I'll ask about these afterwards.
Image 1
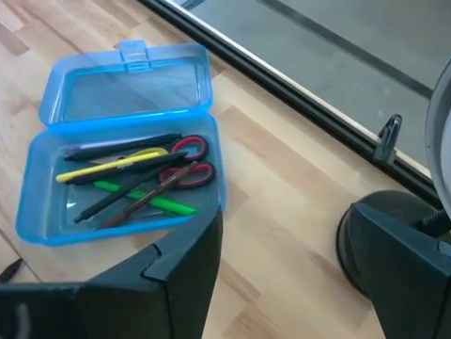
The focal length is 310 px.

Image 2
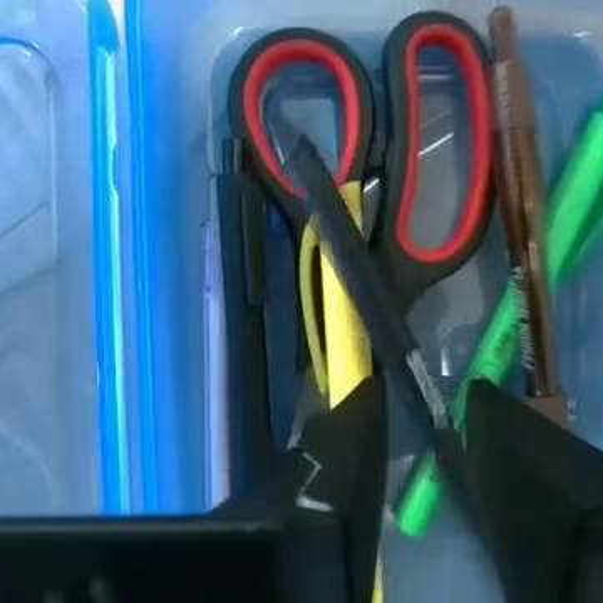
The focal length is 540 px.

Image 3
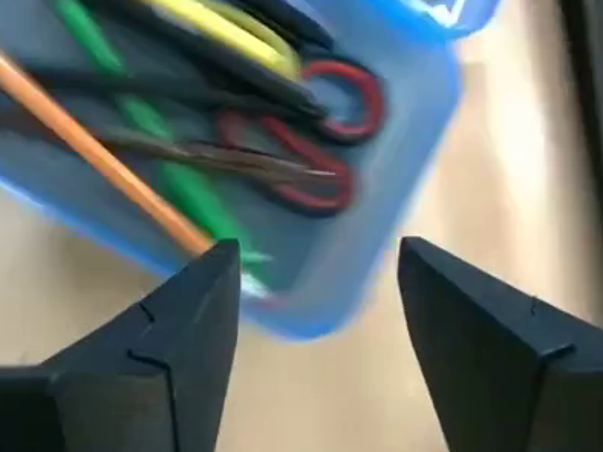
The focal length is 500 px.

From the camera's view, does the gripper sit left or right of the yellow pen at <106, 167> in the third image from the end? Right
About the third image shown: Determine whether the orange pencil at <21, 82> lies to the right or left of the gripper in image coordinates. Left
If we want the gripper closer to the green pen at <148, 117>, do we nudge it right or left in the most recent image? Left
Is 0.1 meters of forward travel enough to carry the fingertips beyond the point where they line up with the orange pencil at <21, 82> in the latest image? Yes
